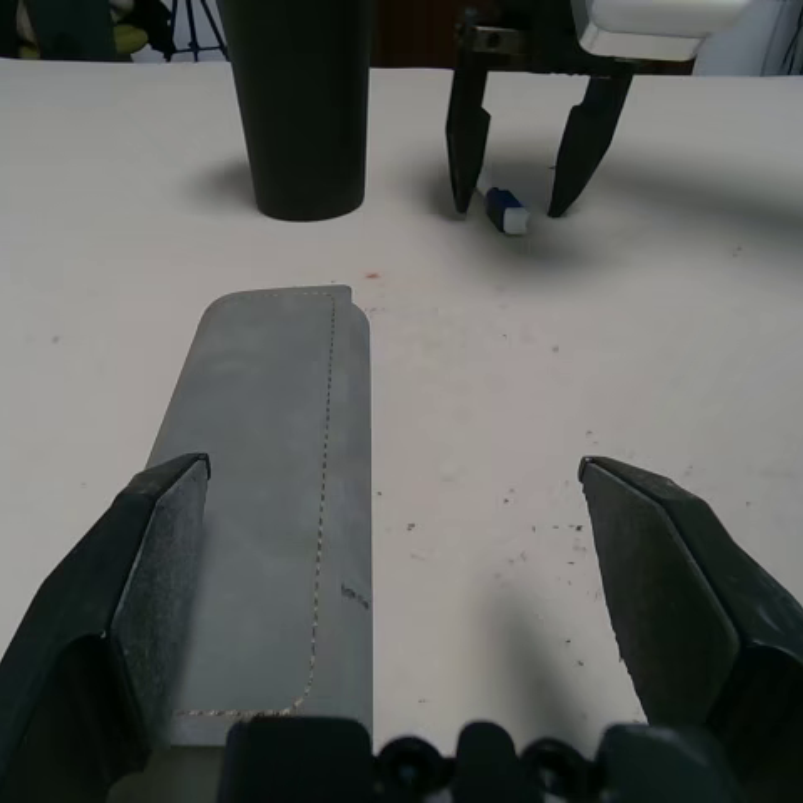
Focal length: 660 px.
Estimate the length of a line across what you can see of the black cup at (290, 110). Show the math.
Real size ~ 6.0 cm
Edge pixels: (241, 110), (365, 110)
Size in the image = 365 - 241 = 124 px
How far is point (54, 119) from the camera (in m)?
0.536
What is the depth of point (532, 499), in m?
0.180
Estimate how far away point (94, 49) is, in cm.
138.0
